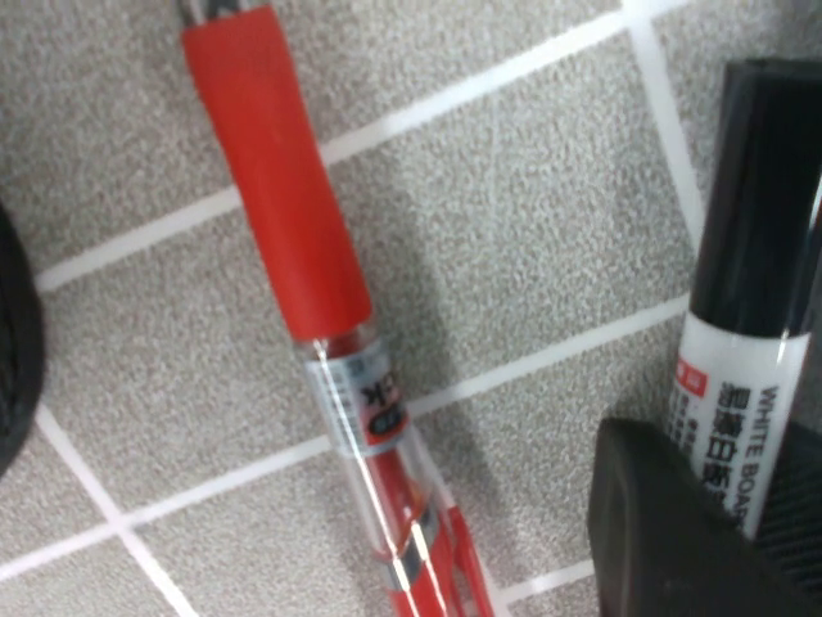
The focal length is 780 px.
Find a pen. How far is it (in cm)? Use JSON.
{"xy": [238, 57], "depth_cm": 8.7}
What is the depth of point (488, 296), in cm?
10.8
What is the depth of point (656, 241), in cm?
10.5
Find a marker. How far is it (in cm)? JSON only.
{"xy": [746, 334], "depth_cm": 9.1}
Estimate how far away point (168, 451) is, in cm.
11.8
